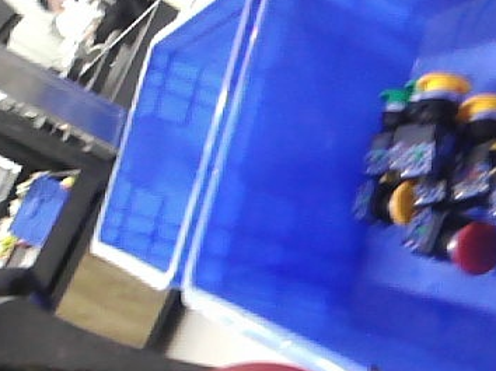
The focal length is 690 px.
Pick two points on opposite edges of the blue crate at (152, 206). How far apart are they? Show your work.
Real size ≈ 31.9 cm
Edges: (133, 273), (210, 3)
Size in pixels = √((210 − 133)² + (273 − 3)²) = 281 px
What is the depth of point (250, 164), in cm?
59.3
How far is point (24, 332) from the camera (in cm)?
18.8
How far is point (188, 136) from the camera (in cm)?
102.7
